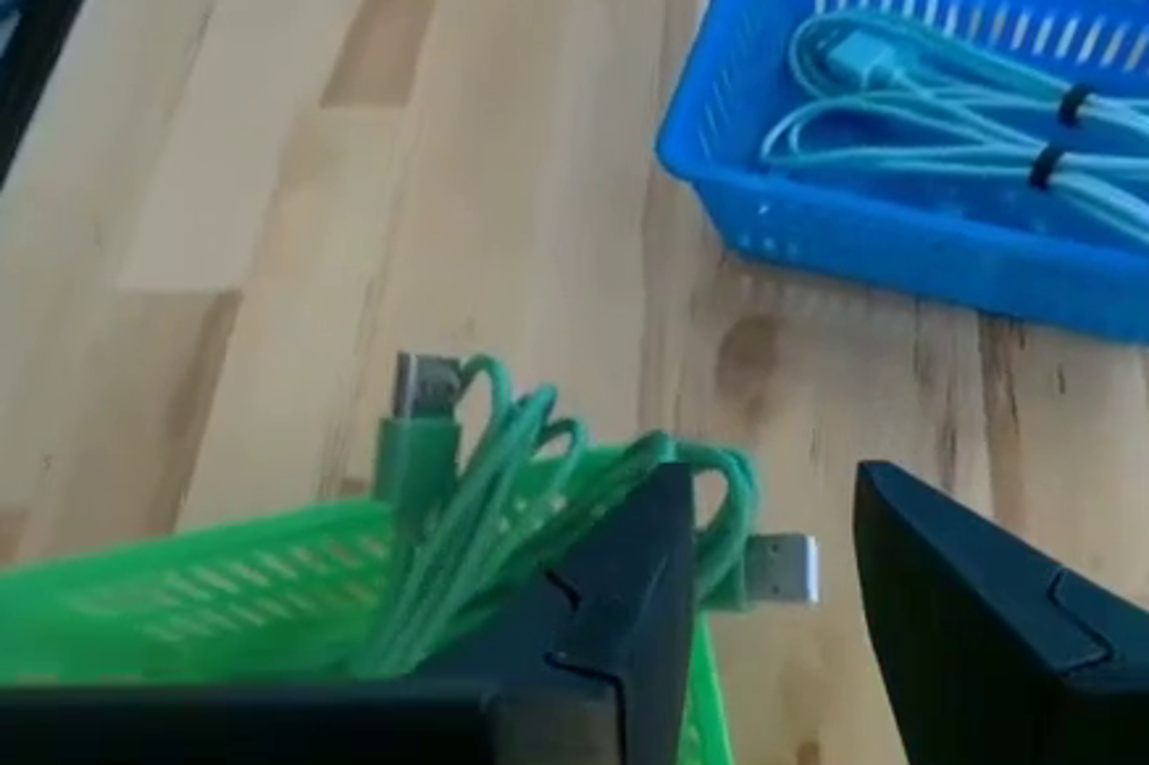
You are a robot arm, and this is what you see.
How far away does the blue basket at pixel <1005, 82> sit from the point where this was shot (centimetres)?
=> 23.9 centimetres
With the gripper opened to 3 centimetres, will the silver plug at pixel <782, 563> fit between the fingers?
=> Yes
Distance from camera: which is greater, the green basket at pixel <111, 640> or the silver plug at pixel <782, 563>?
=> The green basket
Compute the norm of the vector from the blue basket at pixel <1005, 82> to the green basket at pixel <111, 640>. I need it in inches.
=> 10.6 inches
